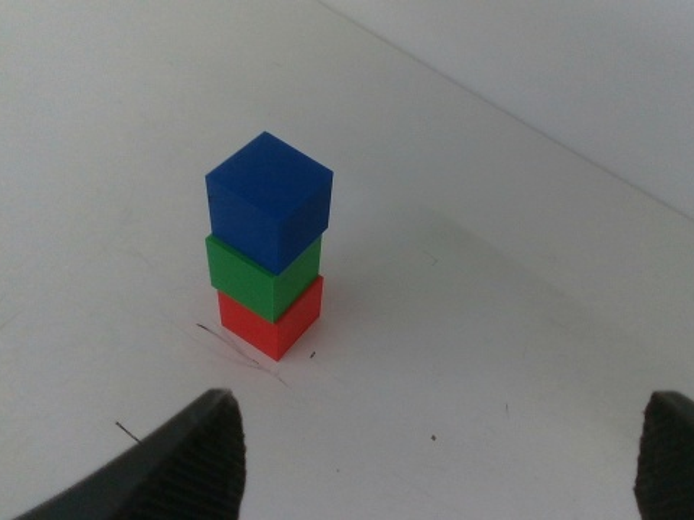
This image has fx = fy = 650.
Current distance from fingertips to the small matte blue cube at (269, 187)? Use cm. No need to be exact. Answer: Distance is 26 centimetres.
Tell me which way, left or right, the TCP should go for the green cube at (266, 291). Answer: Should be left.
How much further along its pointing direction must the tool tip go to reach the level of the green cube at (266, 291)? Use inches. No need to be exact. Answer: It's 11 inches.
